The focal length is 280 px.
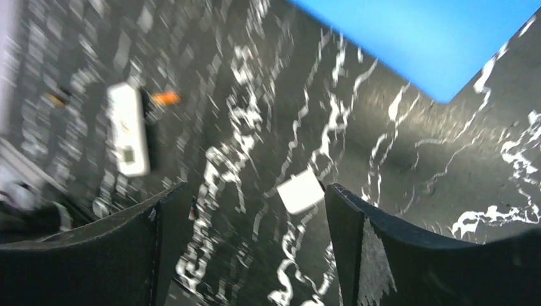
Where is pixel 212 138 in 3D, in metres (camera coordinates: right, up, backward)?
(-0.079, 0.023, -0.370)

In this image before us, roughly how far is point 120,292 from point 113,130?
1.449 ft

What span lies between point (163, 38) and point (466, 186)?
0.413m

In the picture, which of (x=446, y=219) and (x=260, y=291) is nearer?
(x=446, y=219)

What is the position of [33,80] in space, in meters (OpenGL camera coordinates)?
(-0.480, 0.154, -0.553)

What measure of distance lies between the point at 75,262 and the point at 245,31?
12.85 inches

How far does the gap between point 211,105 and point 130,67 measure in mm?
169

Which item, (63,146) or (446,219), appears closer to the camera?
(446,219)

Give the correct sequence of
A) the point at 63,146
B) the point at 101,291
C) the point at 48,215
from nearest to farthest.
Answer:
the point at 101,291, the point at 48,215, the point at 63,146

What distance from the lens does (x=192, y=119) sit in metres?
0.382

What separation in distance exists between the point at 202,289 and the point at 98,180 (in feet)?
0.880

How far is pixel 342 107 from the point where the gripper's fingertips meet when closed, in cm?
18.0

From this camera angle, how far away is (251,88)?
1.111 feet

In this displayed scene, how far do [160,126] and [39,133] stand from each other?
343 millimetres

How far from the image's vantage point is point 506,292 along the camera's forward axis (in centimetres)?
4.1

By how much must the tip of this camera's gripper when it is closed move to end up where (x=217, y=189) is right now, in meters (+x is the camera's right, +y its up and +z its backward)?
(-0.063, -0.028, -0.222)

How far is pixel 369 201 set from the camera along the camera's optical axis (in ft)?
0.944

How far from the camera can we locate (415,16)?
0.823 ft

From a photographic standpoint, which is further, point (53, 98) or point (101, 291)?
point (53, 98)

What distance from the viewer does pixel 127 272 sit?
0.275 ft

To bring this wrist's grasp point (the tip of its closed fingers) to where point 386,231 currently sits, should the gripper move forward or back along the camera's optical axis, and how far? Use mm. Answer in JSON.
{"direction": "back", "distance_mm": 70}

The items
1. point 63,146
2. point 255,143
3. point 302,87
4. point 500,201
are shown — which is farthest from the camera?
point 63,146

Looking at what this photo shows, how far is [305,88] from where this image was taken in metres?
0.309

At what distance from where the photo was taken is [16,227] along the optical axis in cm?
43.1

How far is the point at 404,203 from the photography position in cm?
27.3

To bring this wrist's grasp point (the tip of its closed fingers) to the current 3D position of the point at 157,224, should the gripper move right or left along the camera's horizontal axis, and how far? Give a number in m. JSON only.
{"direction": "left", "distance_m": 0.036}

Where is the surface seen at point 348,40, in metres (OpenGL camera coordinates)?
(0.080, 0.120, -0.285)
